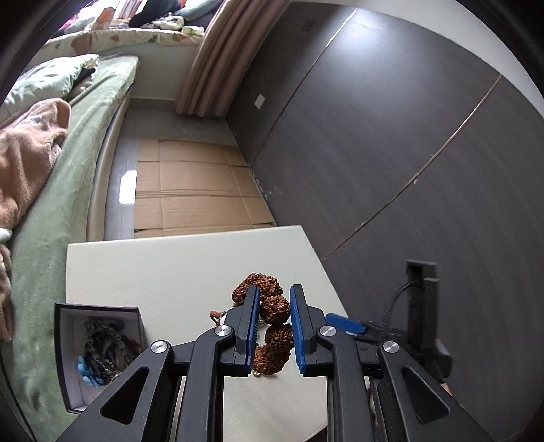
Pixel column 252, row 182 is at a depth of 120.4 cm.
Pixel column 321, row 83 is at a depth of 75.2 cm.
Pixel column 216, row 79 is at a depth of 109.9 cm.
Pixel column 158, row 73 is at a depth of 96.4 cm.
Pixel column 385, row 167 is at a depth of 59.9 cm.
Pixel column 171, row 162 is at a depth of 99.1 cm.
Measured point to point, pixel column 216, row 79 and pixel column 171, row 162 are 70.2 cm apart.
